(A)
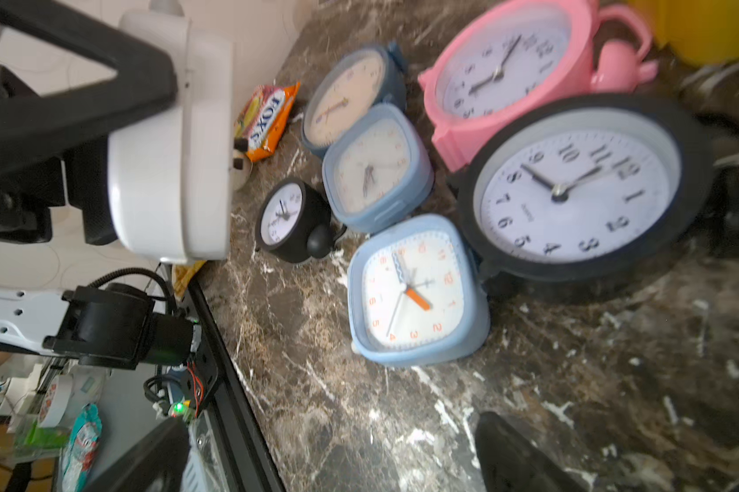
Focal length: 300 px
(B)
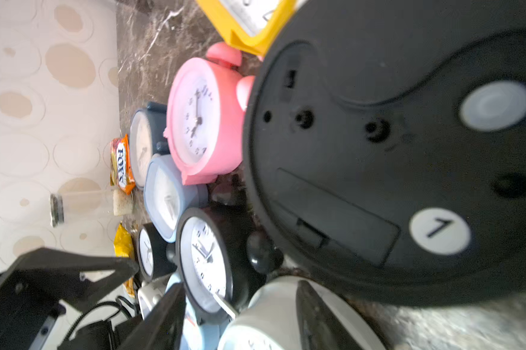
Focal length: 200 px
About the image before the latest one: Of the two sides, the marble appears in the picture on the right.
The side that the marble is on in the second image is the left.
